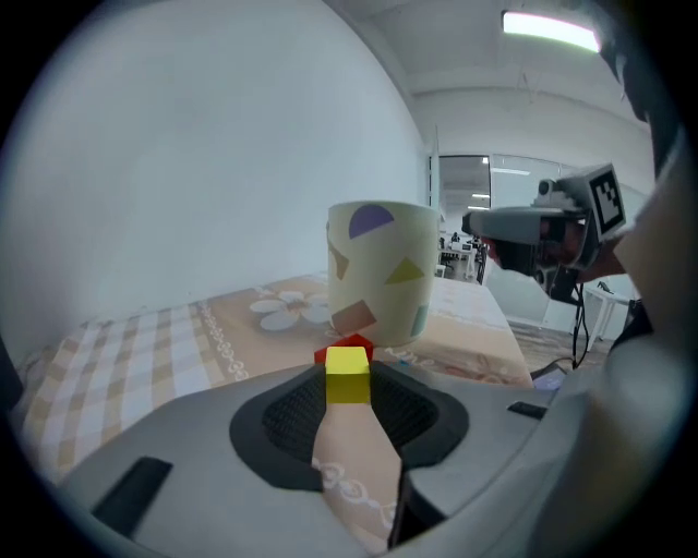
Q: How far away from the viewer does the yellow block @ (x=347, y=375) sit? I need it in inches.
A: roughly 4.0 in
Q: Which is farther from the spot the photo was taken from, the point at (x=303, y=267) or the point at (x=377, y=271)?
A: the point at (x=303, y=267)
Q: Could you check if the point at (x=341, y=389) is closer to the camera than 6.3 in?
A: yes
